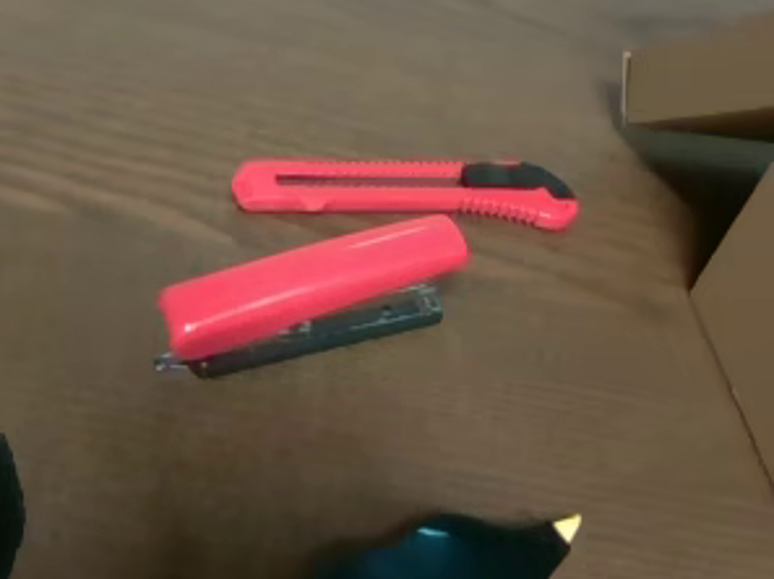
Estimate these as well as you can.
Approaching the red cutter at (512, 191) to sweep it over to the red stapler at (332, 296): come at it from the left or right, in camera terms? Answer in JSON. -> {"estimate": "right"}
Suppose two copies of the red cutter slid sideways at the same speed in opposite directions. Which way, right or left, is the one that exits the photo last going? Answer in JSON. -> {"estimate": "left"}
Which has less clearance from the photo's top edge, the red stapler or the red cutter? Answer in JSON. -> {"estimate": "the red cutter"}
